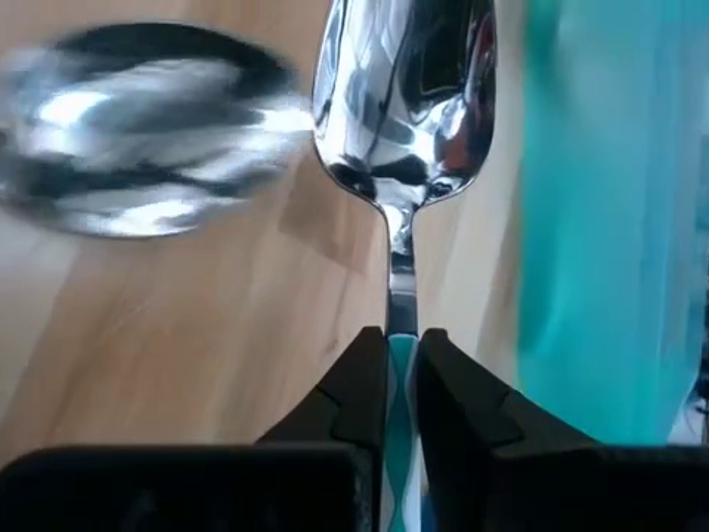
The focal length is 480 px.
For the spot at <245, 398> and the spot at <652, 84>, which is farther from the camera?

spot at <652, 84>

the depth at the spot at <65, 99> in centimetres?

8.6

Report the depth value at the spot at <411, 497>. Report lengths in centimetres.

8.8

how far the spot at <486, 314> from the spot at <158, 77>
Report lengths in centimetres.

17.6

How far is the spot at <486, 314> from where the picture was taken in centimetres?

22.7

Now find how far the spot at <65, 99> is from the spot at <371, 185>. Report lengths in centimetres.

5.9

